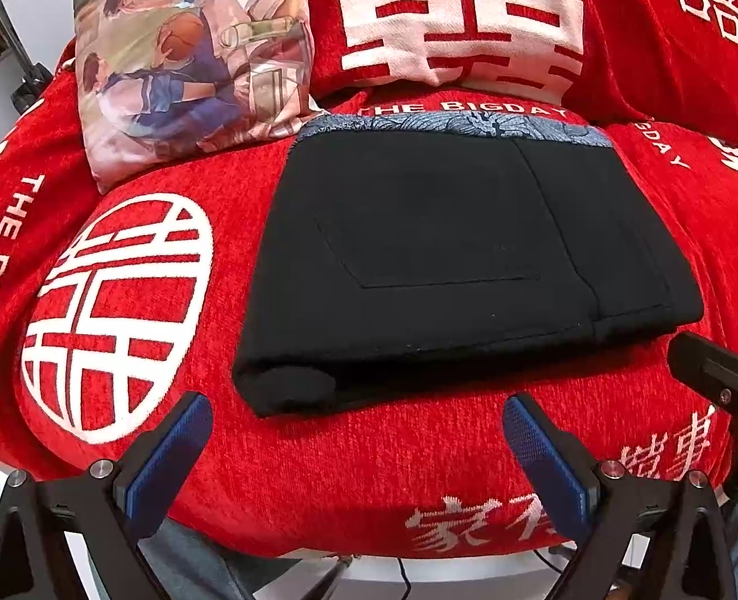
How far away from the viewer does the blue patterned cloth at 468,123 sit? 234 millimeters.
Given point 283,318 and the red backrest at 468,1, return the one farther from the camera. Looks like the red backrest at 468,1.
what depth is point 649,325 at It's roughly 150 millimeters from the lens.
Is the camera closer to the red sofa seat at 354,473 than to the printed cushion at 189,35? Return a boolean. true
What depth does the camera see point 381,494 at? The depth is 197 millimeters.
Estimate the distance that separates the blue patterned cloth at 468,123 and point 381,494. Around 266 millimeters.
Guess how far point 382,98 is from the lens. That's 414 millimeters.
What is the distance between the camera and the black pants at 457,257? Roughly 178 millimeters from the viewpoint.
